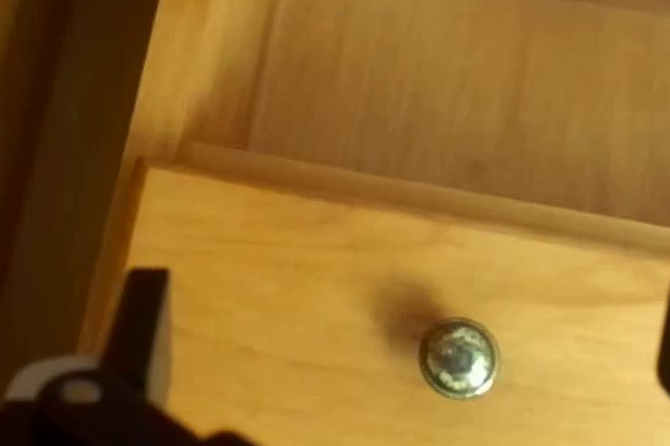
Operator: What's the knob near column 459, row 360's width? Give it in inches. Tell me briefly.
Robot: 0.8 inches, roughly.
